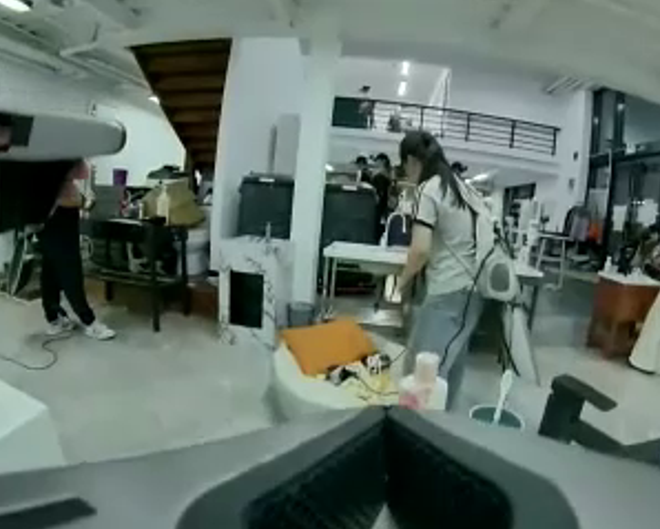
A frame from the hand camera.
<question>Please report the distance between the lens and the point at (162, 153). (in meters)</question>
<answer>5.267</answer>
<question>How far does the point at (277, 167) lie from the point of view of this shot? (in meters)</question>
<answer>4.205</answer>
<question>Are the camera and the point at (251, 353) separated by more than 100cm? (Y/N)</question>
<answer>Y.</answer>
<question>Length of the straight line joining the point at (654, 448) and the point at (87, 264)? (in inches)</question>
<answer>165.5</answer>
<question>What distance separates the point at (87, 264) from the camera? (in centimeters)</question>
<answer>319.2</answer>
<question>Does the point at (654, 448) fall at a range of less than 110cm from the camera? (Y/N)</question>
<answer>Y.</answer>
